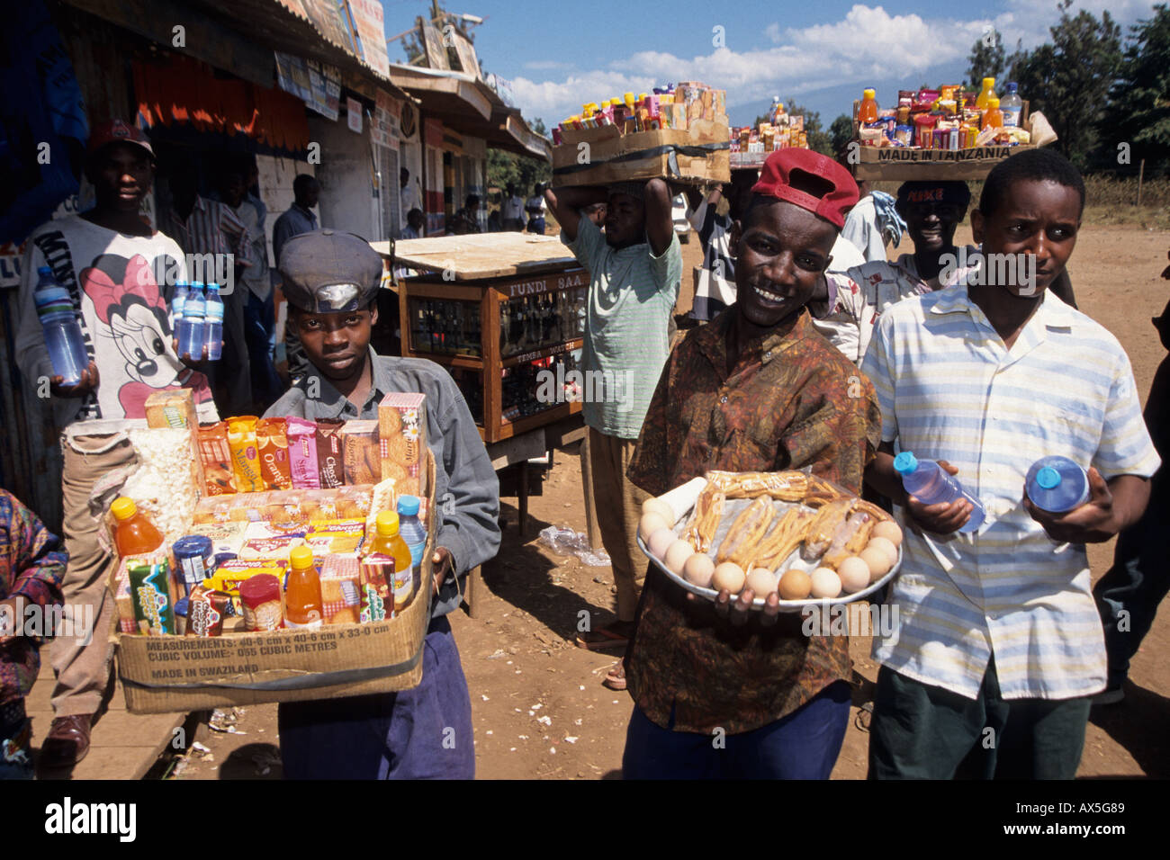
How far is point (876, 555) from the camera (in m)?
1.70
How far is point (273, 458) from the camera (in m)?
2.00
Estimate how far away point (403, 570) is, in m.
1.71
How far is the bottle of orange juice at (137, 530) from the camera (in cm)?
172.9
